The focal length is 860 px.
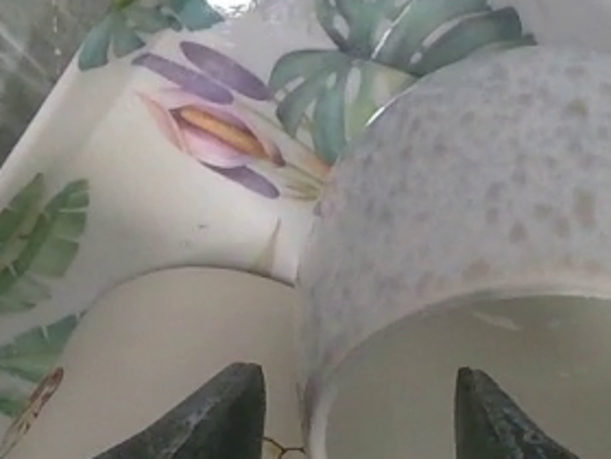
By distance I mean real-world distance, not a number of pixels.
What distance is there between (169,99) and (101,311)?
0.206 feet

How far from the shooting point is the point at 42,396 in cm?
21.3

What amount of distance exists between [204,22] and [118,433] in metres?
0.09

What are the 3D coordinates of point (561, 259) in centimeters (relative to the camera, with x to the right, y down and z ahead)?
(3.6, 0.4, 11.6)

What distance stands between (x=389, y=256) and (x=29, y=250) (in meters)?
0.14

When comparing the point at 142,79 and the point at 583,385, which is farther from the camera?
the point at 142,79

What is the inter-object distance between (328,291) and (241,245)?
3.59 inches

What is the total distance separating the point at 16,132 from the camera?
0.23 meters

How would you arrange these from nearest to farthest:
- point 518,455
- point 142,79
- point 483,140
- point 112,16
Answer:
point 518,455, point 483,140, point 112,16, point 142,79

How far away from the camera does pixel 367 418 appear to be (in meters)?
0.16

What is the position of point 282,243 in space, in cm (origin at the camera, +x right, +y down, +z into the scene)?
(-0.5, 0.4, 22.7)

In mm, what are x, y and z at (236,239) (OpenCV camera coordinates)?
(-18, 3, 229)

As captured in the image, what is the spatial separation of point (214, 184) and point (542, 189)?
112 mm

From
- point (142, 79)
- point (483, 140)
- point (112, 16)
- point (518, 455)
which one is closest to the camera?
point (518, 455)

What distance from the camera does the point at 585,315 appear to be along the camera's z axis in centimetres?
20.2

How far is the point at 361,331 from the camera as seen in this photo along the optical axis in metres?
0.13

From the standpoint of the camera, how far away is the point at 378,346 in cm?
12.9

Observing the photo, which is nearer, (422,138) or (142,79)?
(422,138)

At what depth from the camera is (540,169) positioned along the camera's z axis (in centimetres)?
12.9

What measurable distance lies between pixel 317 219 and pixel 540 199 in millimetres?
52

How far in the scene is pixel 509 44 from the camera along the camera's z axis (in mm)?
187

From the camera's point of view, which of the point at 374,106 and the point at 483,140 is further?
the point at 374,106

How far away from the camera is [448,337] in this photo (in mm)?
197
